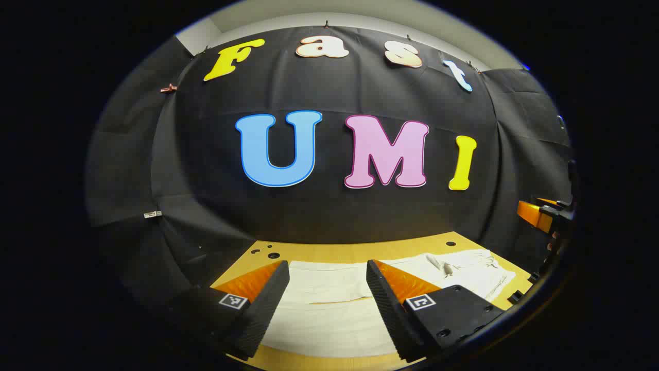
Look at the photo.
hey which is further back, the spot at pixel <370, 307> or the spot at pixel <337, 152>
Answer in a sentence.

The spot at pixel <337, 152> is the farther one.

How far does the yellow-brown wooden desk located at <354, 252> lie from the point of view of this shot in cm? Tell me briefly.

Maybe 66.0 centimeters.

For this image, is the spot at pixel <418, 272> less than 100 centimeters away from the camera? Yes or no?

Yes

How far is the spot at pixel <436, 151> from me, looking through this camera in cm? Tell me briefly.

Roughly 57.5 centimeters.

